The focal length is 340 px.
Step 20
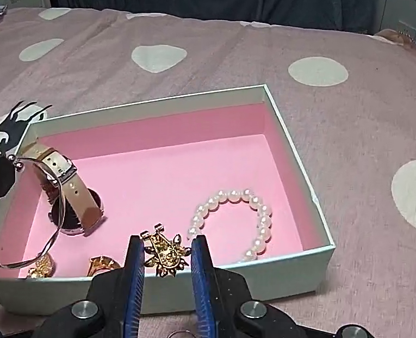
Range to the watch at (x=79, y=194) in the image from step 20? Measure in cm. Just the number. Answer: 20.7
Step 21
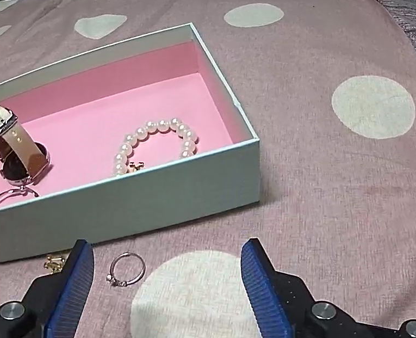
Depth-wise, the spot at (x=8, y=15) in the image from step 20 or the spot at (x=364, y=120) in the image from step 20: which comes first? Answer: spot at (x=364, y=120) in the image from step 20
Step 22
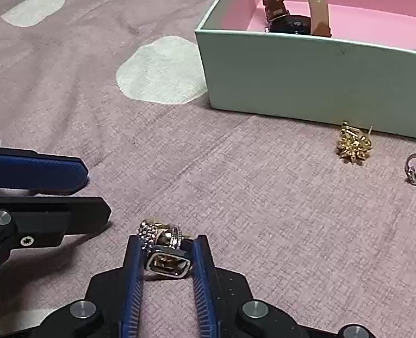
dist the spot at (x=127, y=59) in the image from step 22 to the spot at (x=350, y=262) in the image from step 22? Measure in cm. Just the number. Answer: 18.1
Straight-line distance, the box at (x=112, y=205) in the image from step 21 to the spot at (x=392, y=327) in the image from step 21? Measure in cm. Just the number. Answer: 15.3
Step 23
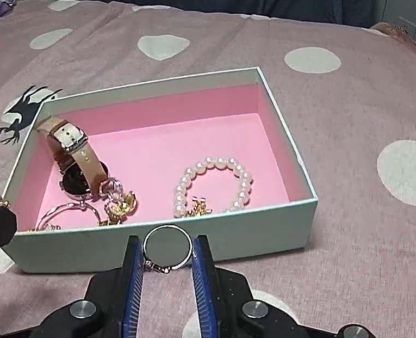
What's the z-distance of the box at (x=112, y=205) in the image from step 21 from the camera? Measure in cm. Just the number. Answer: 16.3
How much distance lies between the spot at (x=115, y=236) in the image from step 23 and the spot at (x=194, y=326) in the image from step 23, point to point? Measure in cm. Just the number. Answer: 6.9
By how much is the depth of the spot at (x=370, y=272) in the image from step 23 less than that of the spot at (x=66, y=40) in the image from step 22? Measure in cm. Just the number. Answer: 4.7
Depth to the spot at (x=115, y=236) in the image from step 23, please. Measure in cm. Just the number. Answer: 17.7
